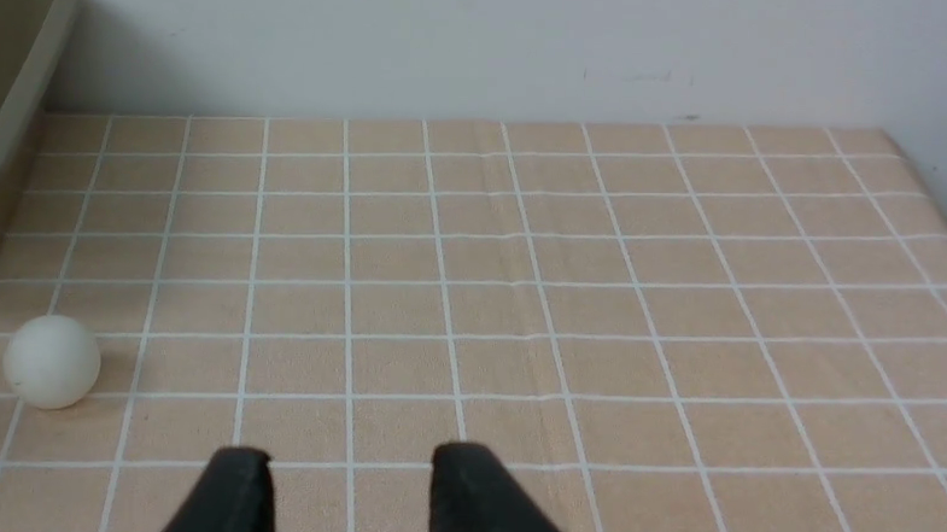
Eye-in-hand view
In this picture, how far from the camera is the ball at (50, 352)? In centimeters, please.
Approximately 46.1 cm.
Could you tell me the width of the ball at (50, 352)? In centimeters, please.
Approximately 3.9 cm.
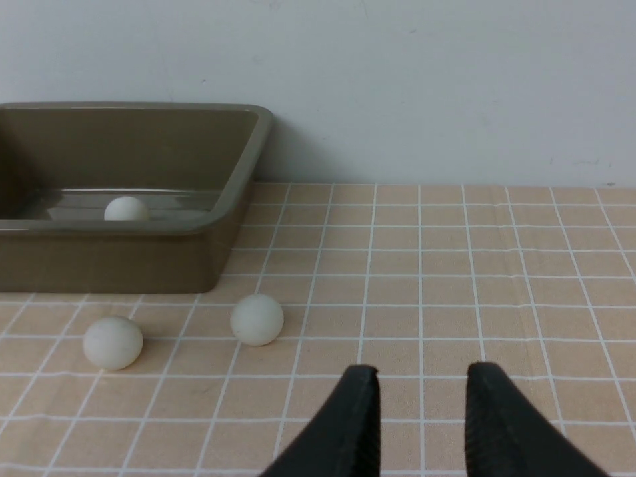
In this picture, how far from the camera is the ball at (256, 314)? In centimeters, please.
Approximately 46.2 cm.
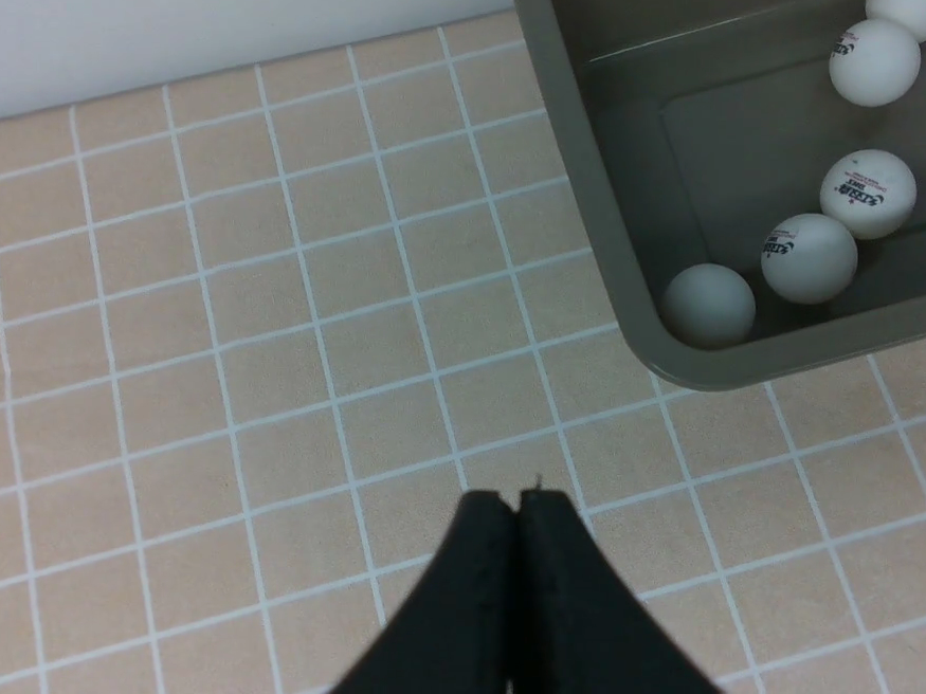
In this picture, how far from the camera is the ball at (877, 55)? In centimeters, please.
Approximately 43.8 cm.
